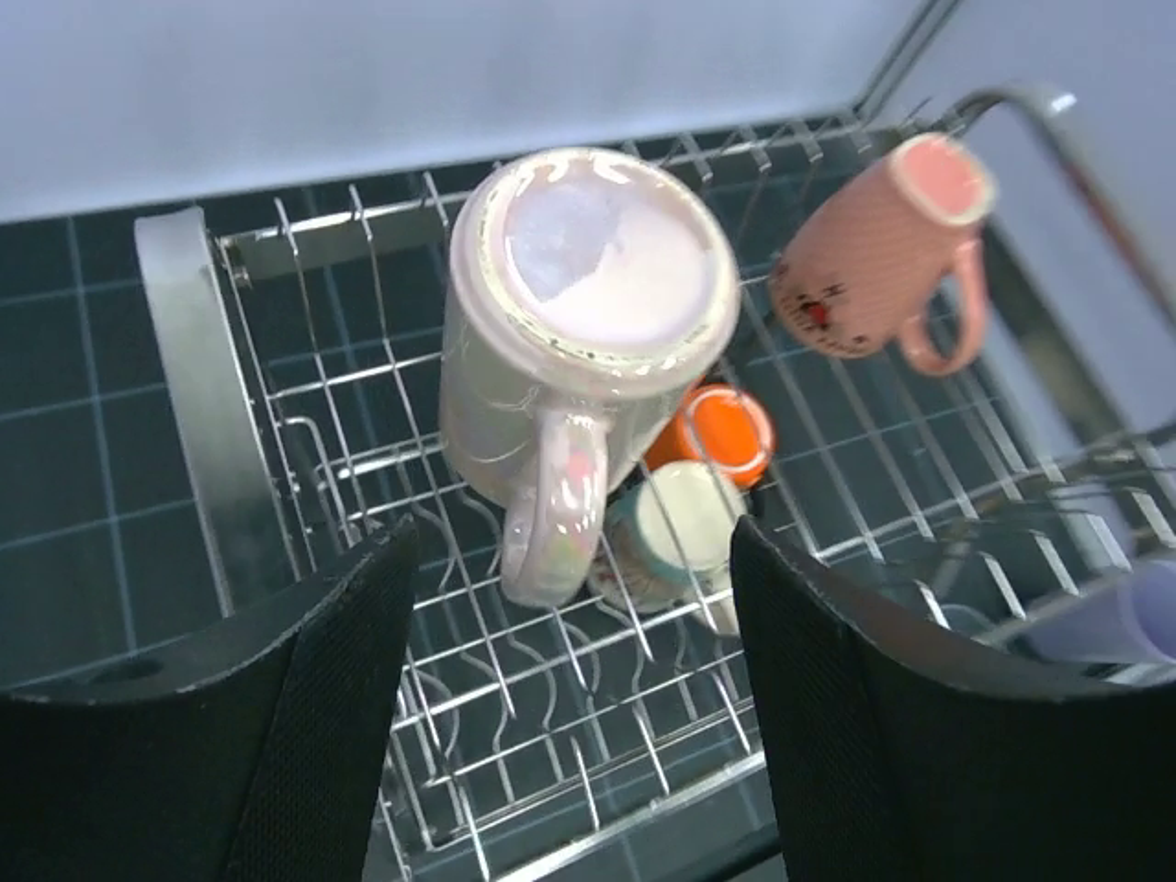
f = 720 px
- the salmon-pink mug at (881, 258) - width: 3.0 inches
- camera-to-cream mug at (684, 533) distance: 18.3 inches
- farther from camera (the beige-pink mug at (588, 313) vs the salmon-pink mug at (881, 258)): the salmon-pink mug
